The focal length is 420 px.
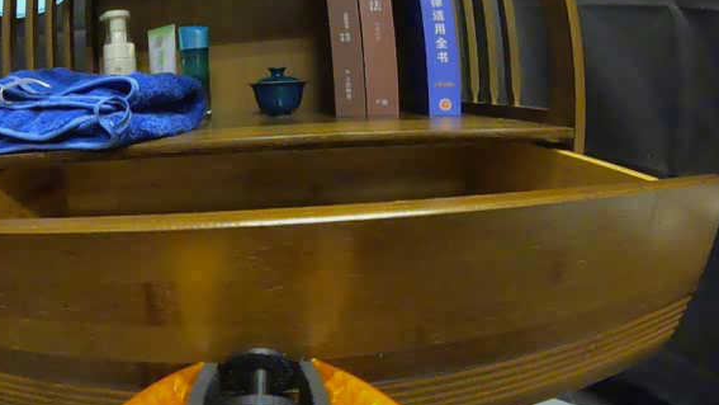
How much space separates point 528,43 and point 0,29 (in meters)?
1.283

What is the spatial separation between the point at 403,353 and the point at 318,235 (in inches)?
2.58

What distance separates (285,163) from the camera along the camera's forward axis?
39.7 centimetres

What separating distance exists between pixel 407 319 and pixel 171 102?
292 mm

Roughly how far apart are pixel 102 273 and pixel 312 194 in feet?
0.980

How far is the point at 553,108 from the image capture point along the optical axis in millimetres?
336

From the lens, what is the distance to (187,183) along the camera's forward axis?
15.05 inches

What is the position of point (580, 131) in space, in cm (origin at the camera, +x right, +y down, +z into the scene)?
(19.0, -6.5, 31.2)

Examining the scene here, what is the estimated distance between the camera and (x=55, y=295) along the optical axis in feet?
0.380

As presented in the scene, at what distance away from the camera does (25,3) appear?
0.299 m

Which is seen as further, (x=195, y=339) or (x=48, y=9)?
(x=48, y=9)

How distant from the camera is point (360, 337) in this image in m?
0.144

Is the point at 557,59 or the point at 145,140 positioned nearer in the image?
the point at 145,140

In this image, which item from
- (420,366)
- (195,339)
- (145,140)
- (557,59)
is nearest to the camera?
(195,339)

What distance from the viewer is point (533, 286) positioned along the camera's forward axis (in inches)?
6.11

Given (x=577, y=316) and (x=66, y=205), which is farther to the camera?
(x=66, y=205)

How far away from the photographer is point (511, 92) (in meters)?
0.405

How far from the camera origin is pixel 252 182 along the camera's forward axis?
1.299 ft

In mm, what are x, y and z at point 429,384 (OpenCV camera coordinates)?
(33, 85, 157)

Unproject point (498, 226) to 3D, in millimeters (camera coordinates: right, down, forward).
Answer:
(51, 10, 144)

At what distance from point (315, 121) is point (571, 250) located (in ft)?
1.001

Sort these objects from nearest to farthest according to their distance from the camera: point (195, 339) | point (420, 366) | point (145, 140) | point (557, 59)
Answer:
point (195, 339) < point (420, 366) < point (145, 140) < point (557, 59)

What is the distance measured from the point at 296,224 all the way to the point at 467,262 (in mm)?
63
